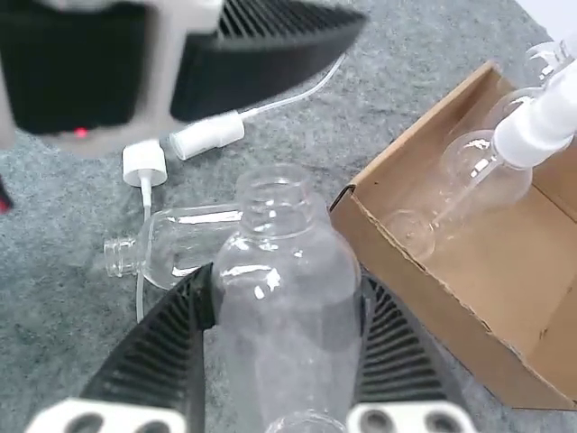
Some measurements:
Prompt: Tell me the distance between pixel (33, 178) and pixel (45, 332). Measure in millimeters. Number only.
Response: 89

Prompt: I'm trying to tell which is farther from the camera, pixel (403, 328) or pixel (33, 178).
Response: pixel (33, 178)

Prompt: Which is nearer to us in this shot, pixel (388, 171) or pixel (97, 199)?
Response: pixel (97, 199)

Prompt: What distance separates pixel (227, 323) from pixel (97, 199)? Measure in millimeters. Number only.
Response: 157

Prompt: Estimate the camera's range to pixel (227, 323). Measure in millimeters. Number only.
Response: 117

